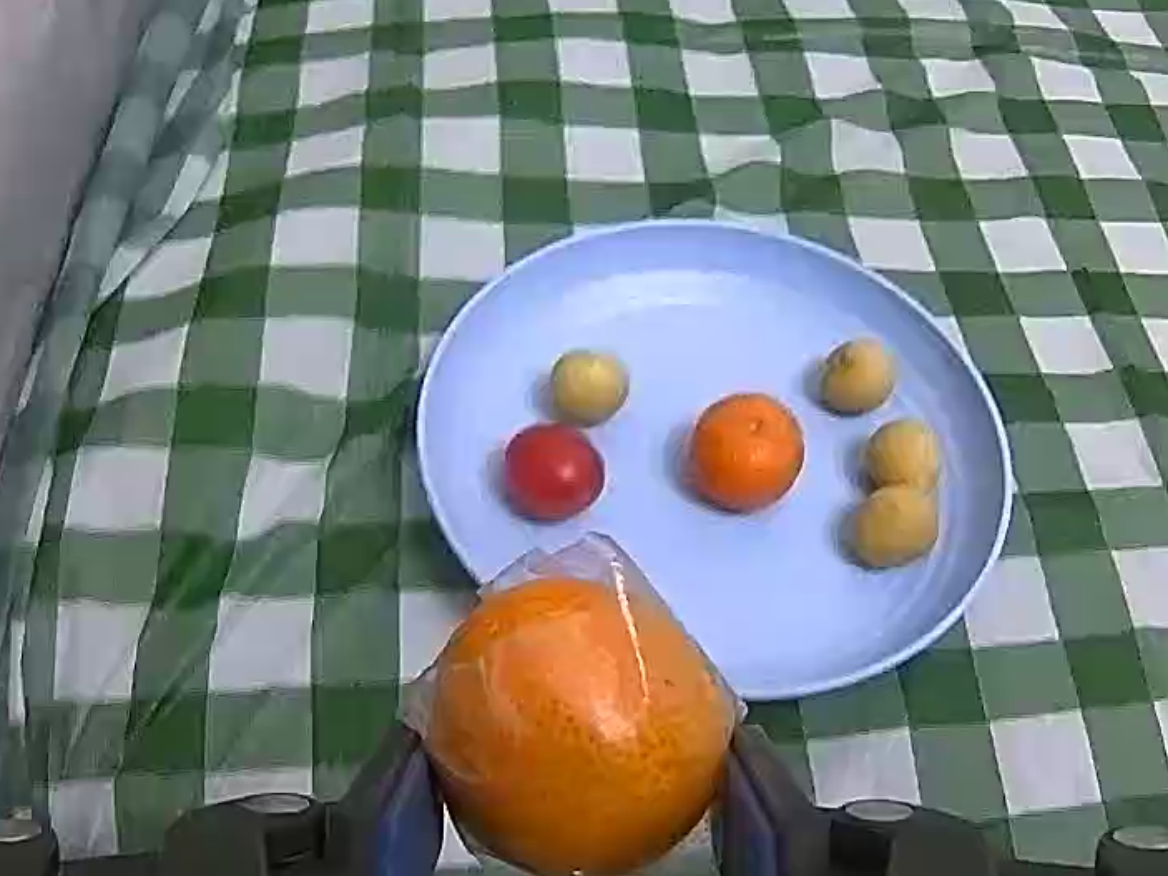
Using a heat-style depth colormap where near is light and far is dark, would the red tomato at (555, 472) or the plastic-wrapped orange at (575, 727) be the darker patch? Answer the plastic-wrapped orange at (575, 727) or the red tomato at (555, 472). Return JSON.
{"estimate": "the red tomato"}
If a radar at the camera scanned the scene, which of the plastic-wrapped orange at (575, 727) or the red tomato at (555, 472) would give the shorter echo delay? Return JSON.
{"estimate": "the plastic-wrapped orange"}
